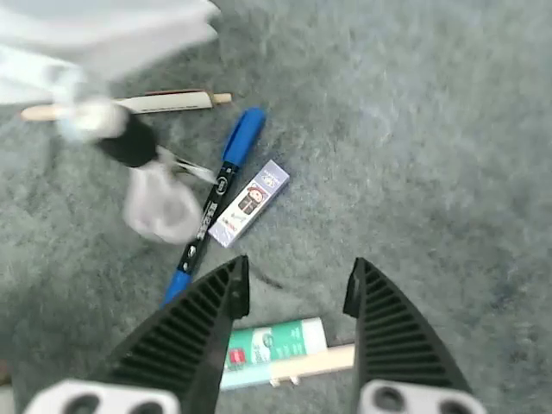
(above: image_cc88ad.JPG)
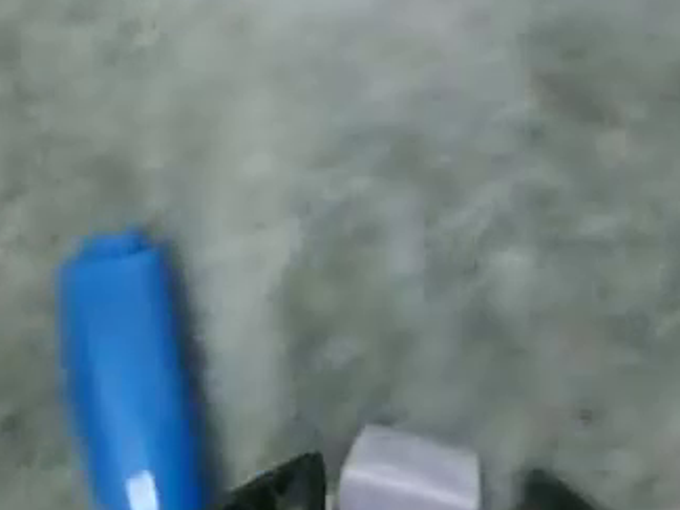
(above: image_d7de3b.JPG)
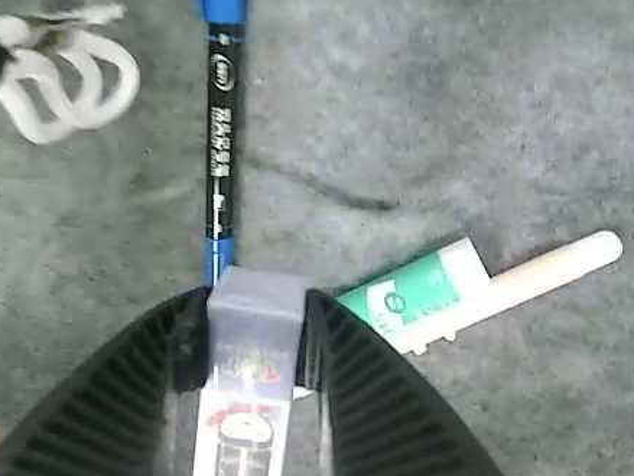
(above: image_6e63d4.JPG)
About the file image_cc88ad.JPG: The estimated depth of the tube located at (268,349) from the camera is 230 millimeters.
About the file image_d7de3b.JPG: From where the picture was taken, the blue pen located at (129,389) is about 117 millimeters away.
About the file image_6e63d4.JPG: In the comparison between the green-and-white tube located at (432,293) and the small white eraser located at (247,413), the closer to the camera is the small white eraser.
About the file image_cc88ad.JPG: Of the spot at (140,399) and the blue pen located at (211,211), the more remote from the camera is the blue pen located at (211,211).
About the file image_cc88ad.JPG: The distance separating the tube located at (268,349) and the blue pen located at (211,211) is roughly 91 millimeters.
